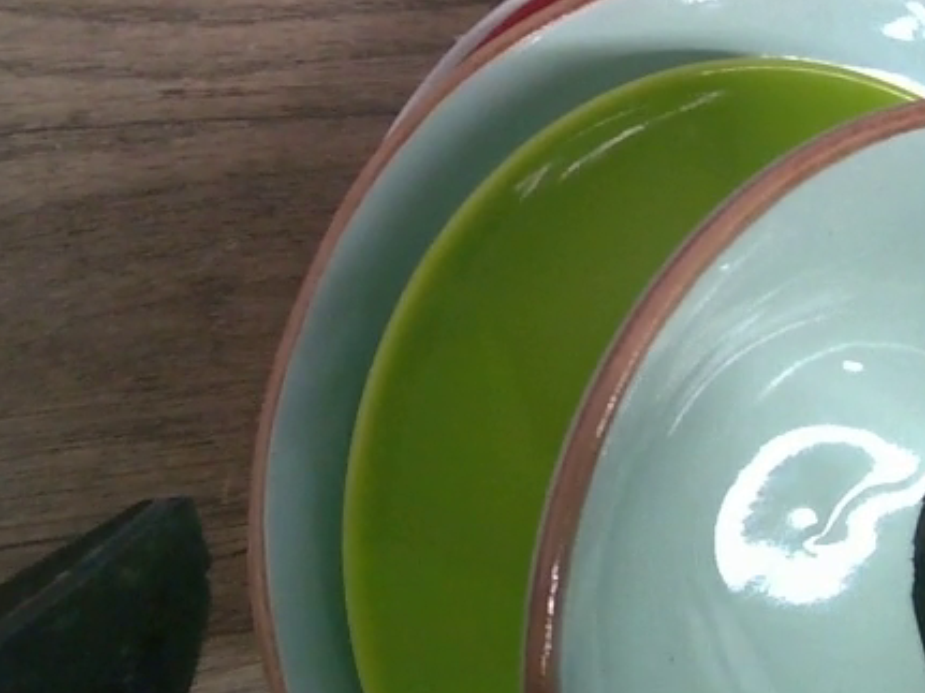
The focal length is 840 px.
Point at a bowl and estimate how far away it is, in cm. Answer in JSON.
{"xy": [509, 312], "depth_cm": 13.0}
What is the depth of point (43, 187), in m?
0.160
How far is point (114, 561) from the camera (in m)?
0.076
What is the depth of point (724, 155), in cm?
14.2
